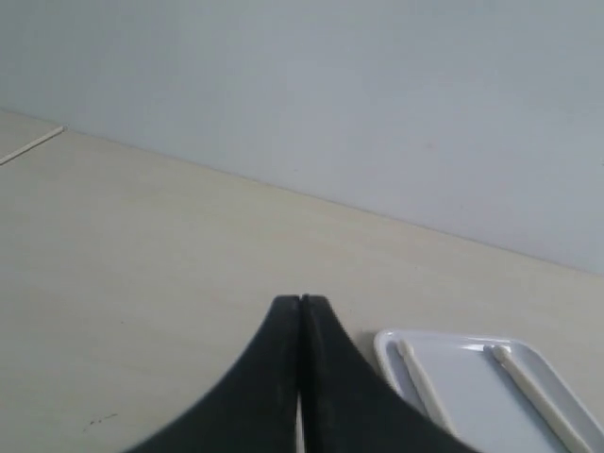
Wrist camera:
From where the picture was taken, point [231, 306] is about 45.2cm away.
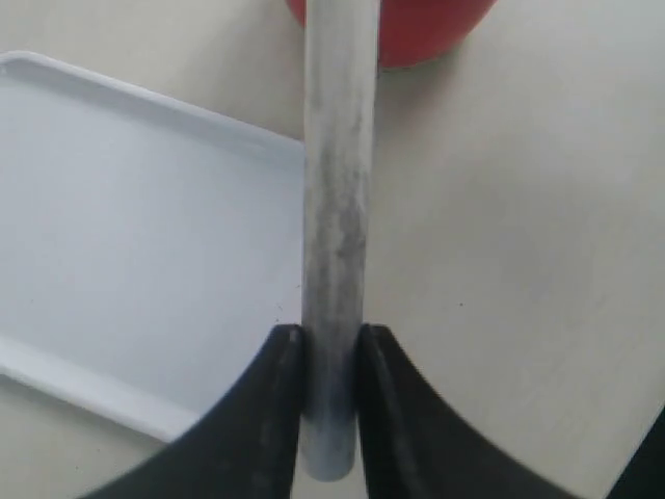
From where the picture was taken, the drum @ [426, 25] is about 26.4cm away.
